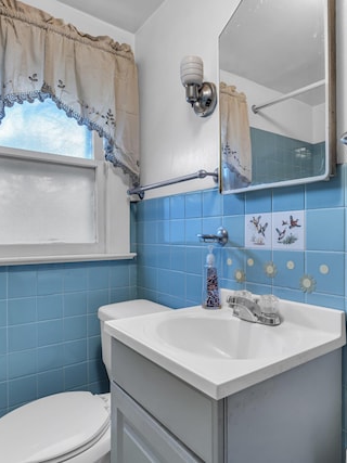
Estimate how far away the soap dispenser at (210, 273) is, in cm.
109.4
